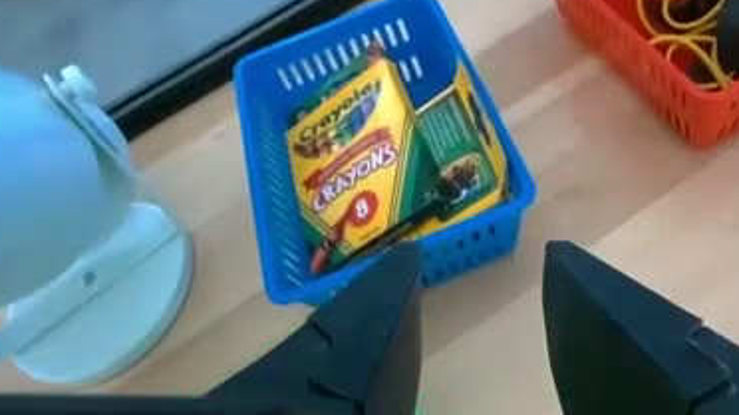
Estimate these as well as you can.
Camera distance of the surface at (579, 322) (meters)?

0.086 m or so.

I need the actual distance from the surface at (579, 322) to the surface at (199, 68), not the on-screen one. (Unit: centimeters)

They're about 37.8 cm apart.

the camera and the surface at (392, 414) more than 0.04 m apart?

yes

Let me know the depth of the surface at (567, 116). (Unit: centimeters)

32.9 cm or so.

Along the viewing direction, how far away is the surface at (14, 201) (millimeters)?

Estimated at 237 mm.

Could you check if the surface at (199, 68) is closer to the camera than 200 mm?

no

